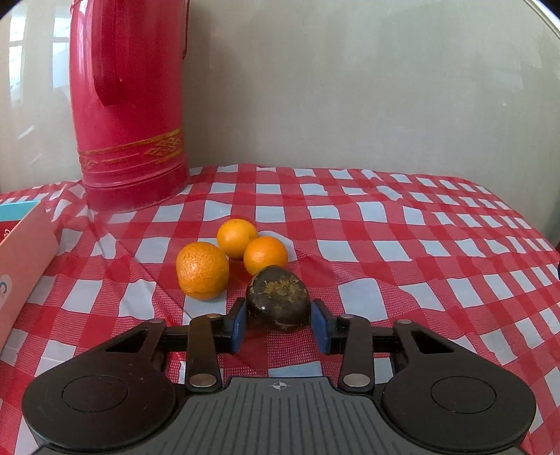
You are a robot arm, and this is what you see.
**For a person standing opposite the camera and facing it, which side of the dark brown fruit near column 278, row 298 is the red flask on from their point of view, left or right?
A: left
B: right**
B

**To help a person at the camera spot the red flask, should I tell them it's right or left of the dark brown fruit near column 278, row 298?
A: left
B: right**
A

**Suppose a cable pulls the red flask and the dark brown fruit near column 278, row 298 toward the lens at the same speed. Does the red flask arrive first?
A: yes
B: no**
B

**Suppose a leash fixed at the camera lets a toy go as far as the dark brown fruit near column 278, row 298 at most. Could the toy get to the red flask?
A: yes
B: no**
B

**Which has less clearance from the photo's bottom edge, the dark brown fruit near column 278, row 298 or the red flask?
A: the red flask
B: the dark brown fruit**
B

